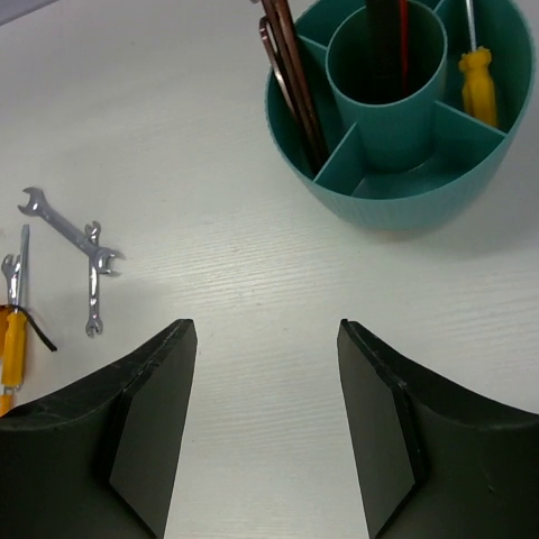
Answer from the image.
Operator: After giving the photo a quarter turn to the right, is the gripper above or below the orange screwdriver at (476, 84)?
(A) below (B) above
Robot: (B)
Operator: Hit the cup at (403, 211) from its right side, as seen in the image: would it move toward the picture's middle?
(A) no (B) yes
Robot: (B)
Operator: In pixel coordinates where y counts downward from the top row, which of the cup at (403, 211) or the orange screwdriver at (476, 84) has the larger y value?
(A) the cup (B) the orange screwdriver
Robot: (A)
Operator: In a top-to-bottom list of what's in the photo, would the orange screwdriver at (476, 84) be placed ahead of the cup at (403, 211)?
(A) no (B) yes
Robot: (B)
